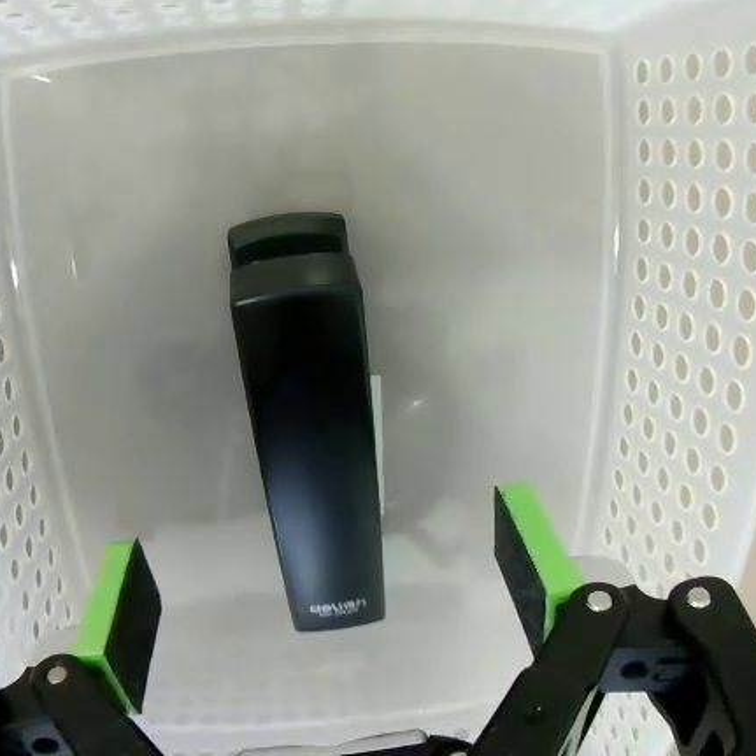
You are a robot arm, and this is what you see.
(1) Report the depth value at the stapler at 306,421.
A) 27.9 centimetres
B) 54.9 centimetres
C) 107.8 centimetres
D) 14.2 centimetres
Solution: D
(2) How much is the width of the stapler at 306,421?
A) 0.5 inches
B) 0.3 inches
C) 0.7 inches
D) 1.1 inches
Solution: D
